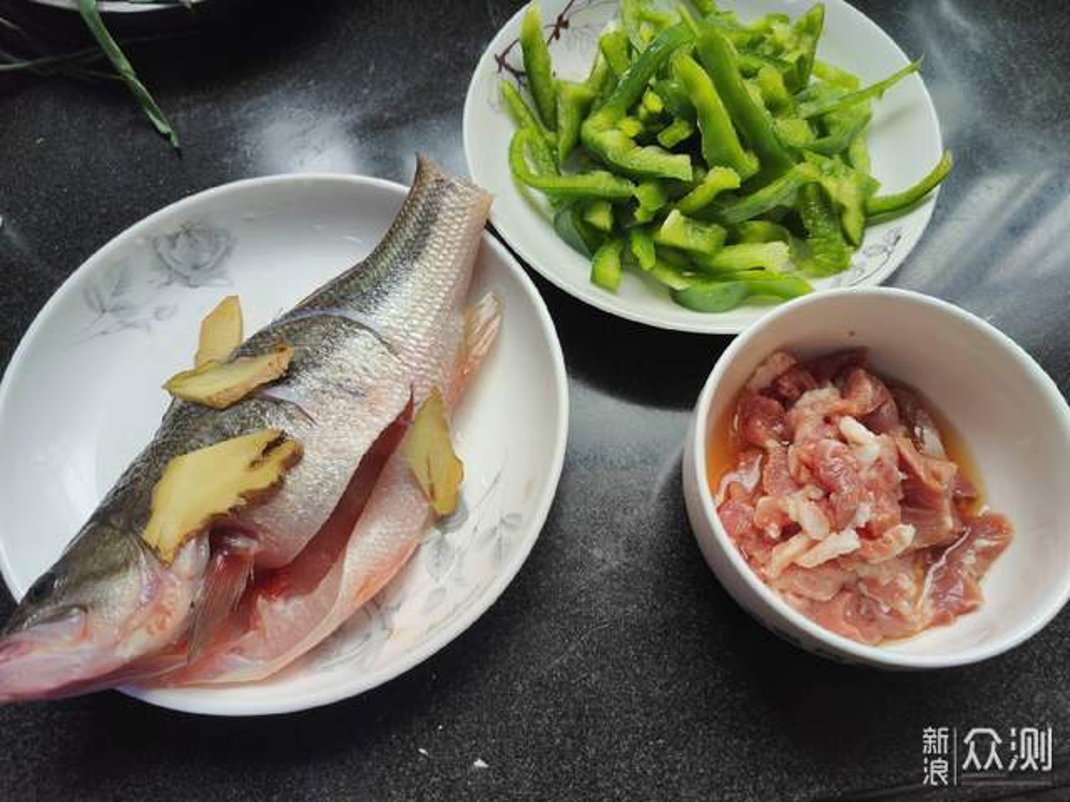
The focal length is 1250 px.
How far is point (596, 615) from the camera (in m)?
0.453
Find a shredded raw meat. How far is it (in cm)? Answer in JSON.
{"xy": [855, 500], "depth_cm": 40.6}
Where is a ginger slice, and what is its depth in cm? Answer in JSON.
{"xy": [214, 485], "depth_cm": 39.6}
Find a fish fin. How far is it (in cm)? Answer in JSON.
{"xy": [221, 590], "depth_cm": 40.0}
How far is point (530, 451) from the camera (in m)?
0.457
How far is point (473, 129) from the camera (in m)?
0.509
